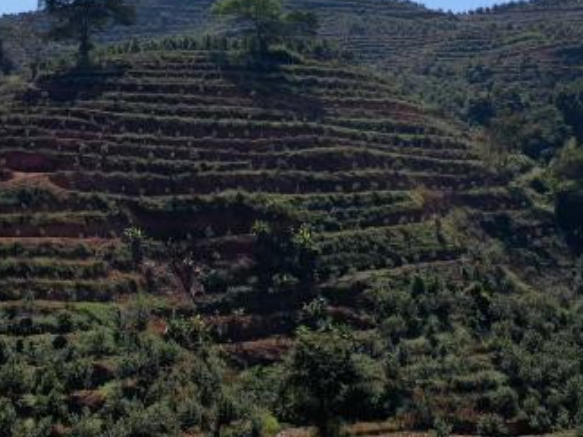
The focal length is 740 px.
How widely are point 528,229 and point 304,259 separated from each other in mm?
25517

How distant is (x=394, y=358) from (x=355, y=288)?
8.36 meters

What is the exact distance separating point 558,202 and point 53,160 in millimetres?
47622

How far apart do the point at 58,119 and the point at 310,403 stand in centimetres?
4257

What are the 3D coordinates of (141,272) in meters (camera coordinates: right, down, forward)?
(-10.84, 3.88, 52.11)

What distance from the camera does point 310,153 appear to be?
227ft

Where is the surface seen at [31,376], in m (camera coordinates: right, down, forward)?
(-14.05, 8.55, 38.36)

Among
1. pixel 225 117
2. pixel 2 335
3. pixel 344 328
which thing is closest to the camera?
pixel 2 335

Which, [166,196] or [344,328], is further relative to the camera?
[166,196]

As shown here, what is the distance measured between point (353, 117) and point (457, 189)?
45.2ft

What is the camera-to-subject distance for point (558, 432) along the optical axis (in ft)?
142

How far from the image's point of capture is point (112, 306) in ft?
155

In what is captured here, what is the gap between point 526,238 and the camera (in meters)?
69.5

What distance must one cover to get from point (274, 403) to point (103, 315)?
12.6 meters

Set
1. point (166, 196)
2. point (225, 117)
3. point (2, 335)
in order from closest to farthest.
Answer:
1. point (2, 335)
2. point (166, 196)
3. point (225, 117)

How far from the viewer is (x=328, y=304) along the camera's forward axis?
5279cm

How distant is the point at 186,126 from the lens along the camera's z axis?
69465mm

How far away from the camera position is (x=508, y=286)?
5906 centimetres

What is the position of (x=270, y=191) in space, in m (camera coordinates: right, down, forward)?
(-1.86, -2.31, 63.63)

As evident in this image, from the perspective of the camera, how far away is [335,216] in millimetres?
61793

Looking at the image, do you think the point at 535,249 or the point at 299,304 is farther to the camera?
the point at 535,249

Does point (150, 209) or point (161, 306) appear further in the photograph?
point (150, 209)

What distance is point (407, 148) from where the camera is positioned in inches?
3002
